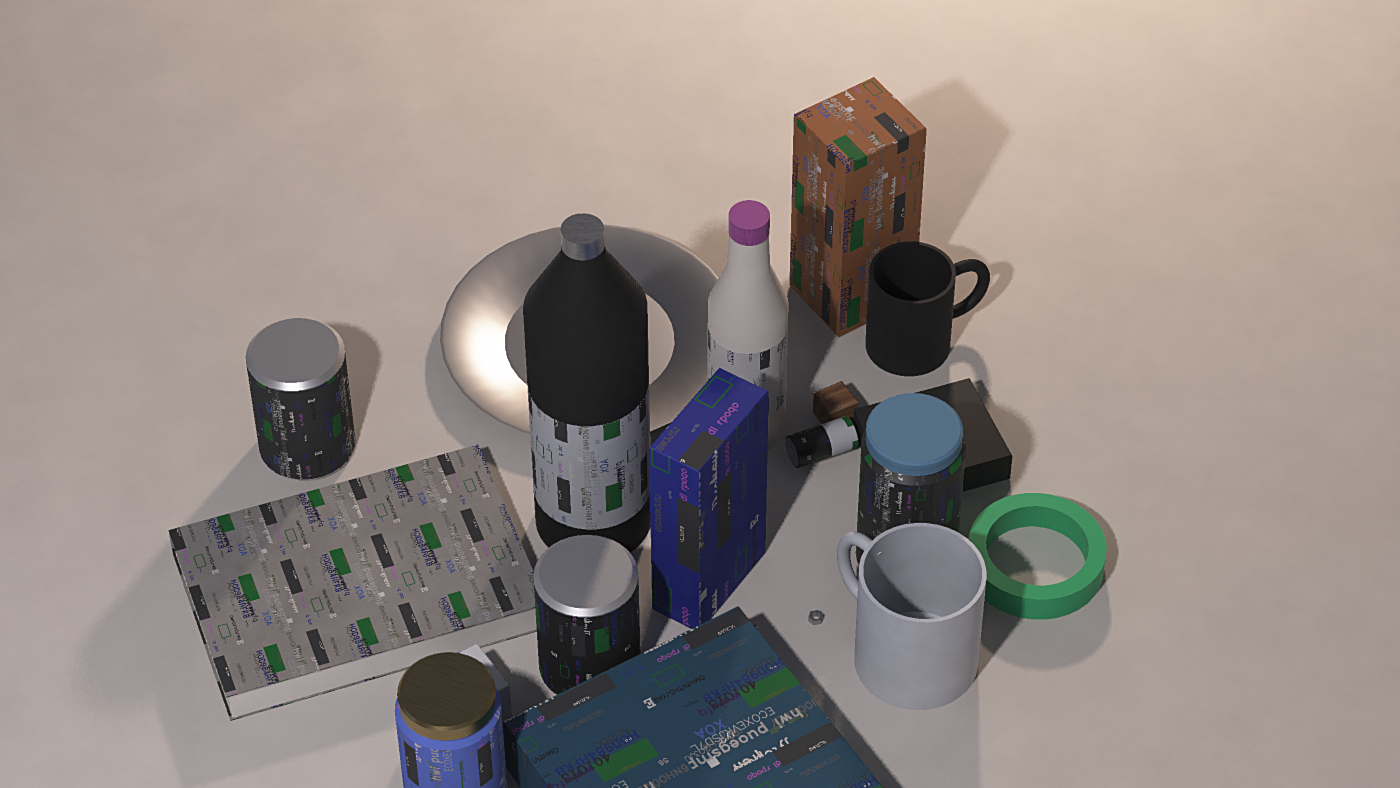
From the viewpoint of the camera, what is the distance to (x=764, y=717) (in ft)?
7.800

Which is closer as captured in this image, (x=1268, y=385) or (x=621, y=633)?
(x=621, y=633)

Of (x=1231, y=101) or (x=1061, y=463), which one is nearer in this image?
(x=1061, y=463)

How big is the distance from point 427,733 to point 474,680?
0.049 metres

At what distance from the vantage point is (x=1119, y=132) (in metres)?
2.852

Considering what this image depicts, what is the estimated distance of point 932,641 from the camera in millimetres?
2392

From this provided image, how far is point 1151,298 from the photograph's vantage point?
8.937 ft

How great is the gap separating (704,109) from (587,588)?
2.033ft

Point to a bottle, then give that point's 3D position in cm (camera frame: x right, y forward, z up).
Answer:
(588, 392), at (-7.9, 240.1, 0.1)

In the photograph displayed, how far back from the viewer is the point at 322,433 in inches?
100.77

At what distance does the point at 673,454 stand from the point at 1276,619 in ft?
1.572

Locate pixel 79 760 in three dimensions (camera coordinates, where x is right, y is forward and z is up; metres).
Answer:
(-0.442, 2.423, -0.261)

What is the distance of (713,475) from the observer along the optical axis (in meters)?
2.389

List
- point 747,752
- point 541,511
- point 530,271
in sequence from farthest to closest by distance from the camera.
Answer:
point 530,271 > point 541,511 > point 747,752

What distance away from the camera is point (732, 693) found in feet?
7.846

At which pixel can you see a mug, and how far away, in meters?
(919, 589), 2.487 meters

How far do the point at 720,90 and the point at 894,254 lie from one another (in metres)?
0.308

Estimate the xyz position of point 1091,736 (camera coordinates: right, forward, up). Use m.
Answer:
(0.280, 2.436, -0.245)

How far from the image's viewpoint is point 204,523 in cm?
253.2
